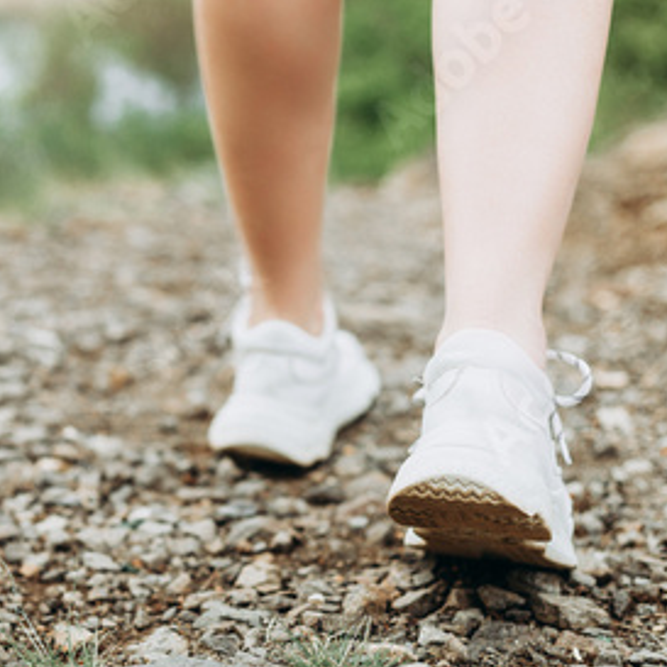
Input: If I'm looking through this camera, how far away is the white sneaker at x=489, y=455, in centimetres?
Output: The white sneaker at x=489, y=455 sits about 84.1 cm away.
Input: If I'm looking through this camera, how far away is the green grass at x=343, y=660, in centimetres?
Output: The green grass at x=343, y=660 sits about 86.1 cm away.
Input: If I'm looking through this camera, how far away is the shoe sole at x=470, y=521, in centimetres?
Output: The shoe sole at x=470, y=521 sits about 86.8 cm away.
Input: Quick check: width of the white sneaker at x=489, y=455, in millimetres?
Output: It's about 89 mm across.
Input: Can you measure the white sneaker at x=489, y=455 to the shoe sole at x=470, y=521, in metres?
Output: Best guess: 0.046 m.
